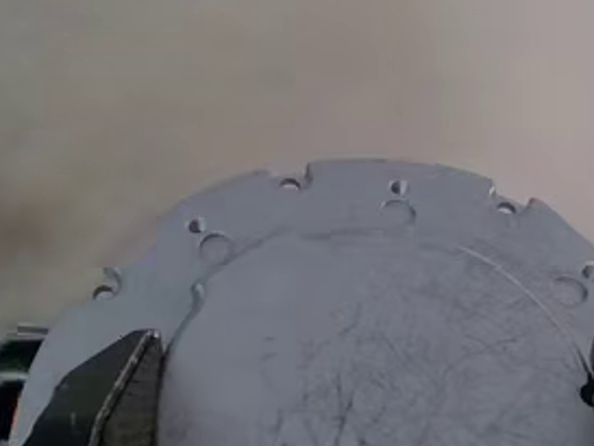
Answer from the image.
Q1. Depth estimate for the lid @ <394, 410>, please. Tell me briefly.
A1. The camera is separated from the lid @ <394, 410> by 98 millimeters.

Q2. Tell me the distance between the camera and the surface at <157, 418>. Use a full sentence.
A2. The z-distance from the camera to the surface at <157, 418> is 99 millimeters.

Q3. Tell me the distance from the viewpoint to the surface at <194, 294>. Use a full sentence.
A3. The surface at <194, 294> lies at roughly 110 millimeters from the camera.

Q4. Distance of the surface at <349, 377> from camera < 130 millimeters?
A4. Yes

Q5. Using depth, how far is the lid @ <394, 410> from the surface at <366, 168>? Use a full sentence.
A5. Taking depth into account, the lid @ <394, 410> and the surface at <366, 168> are 38 millimeters apart.

